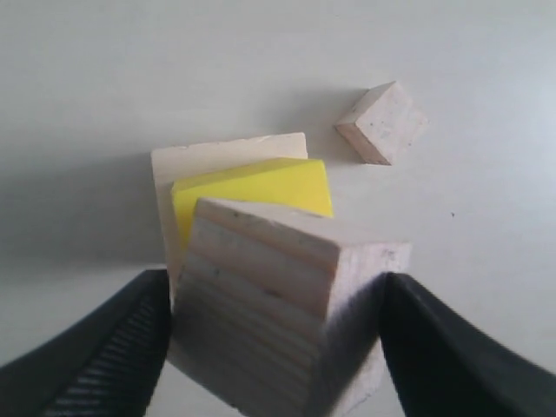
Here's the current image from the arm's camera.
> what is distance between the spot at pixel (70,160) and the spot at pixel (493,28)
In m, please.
0.318 m.
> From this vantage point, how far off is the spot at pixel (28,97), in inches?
10.6 in.
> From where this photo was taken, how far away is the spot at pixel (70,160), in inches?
10.9 in.
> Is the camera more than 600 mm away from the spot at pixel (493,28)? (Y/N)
N.
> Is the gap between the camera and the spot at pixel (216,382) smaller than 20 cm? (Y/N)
Y.
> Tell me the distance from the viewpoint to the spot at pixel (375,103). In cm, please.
27.3 cm.
